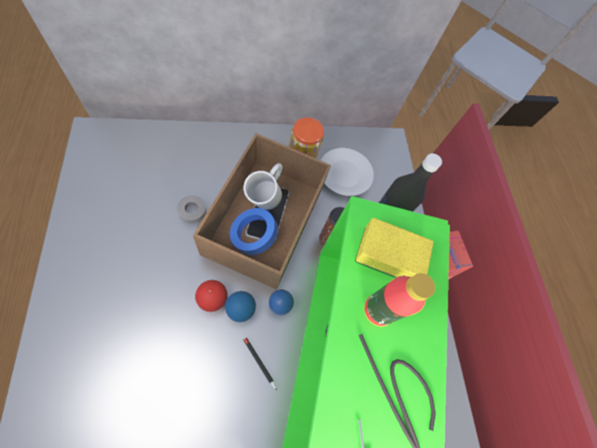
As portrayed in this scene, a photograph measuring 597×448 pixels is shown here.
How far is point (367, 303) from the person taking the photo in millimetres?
526

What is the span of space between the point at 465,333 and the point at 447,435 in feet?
1.275

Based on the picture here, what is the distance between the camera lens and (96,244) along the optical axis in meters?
0.811

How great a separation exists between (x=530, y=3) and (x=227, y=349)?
7.594ft

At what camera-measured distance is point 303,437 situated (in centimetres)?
69.4

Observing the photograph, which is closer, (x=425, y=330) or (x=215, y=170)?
(x=425, y=330)

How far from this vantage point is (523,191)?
2.217 meters

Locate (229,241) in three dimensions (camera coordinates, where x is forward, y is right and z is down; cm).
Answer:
(85.4, -16.7, 4.2)

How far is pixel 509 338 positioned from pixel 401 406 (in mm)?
561

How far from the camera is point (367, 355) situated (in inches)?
20.00

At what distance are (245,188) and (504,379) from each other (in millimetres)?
815

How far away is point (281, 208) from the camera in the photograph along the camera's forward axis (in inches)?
35.45

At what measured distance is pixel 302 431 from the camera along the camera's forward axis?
2.289 feet

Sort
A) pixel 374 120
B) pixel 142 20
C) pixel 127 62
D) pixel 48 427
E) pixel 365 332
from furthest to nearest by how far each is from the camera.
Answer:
1. pixel 374 120
2. pixel 127 62
3. pixel 142 20
4. pixel 48 427
5. pixel 365 332

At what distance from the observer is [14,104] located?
1982 mm

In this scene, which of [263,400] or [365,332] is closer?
[365,332]

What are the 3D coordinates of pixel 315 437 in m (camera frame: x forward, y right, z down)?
(0.460, 0.023, 0.279)
